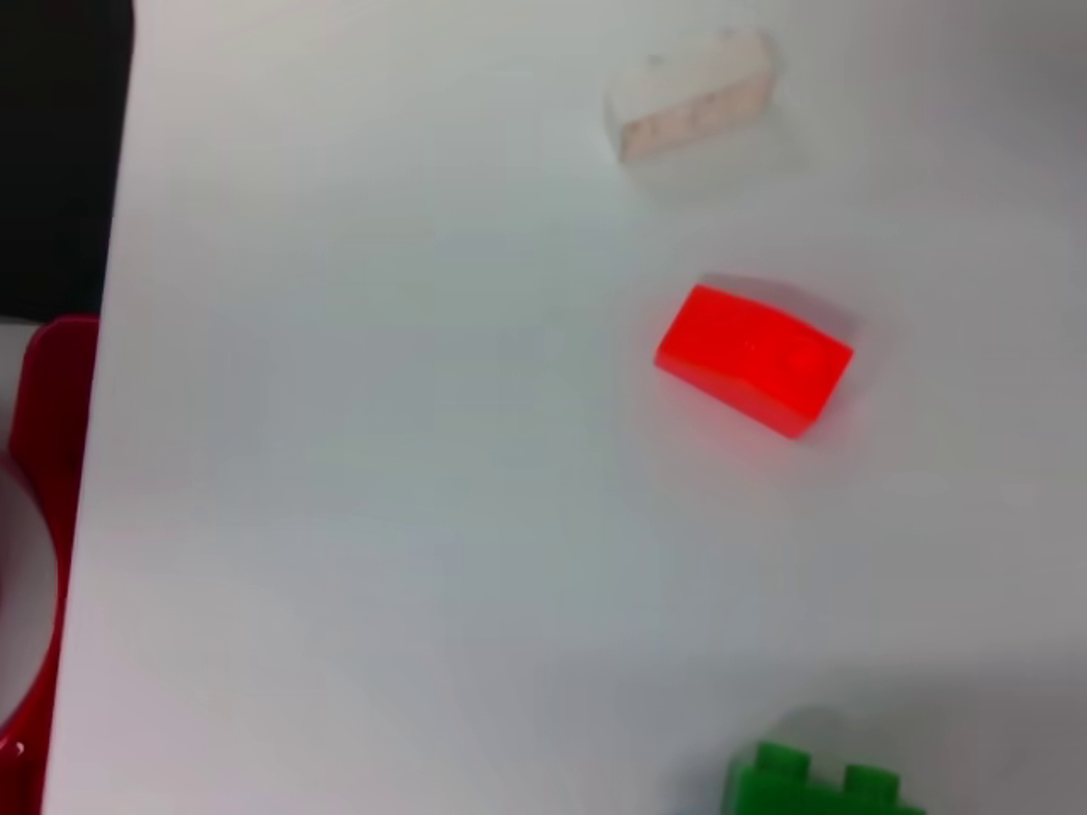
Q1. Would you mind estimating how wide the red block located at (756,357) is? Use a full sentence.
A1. Side to side, the width of the red block located at (756,357) is about 0.020m.

